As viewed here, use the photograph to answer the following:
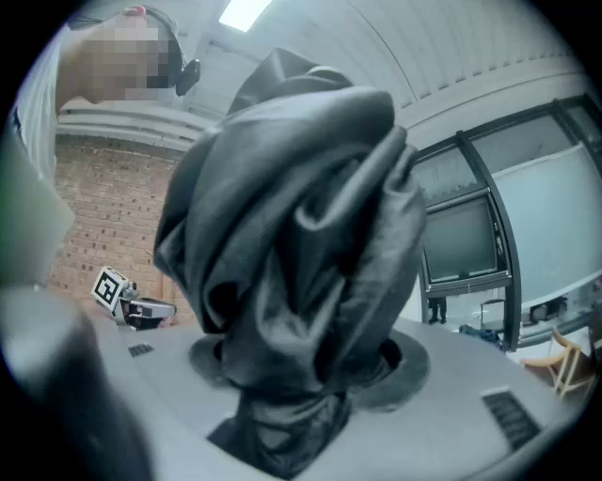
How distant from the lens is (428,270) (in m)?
1.212

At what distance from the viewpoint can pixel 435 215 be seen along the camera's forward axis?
3.812ft

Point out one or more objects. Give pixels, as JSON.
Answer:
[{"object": "folded black umbrella", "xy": [292, 207]}]

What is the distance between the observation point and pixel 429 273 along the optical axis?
1.203 meters

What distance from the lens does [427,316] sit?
1063mm

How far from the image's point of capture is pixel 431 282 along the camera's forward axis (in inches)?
46.04

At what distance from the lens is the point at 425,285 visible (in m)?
1.119
